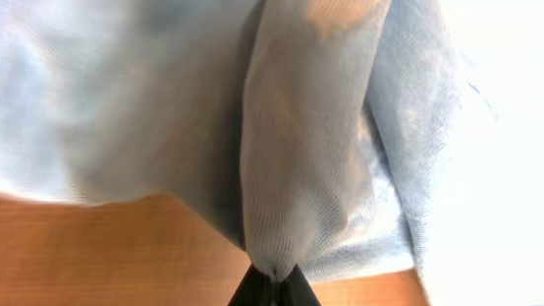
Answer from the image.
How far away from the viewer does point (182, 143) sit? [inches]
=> around 5.5 inches
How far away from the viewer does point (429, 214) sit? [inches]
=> around 5.3 inches
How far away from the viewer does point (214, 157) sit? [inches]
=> around 5.6 inches
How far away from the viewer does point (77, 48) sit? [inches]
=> around 5.0 inches
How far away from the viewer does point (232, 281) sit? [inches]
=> around 5.8 inches
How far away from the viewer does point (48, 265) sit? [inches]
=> around 5.6 inches
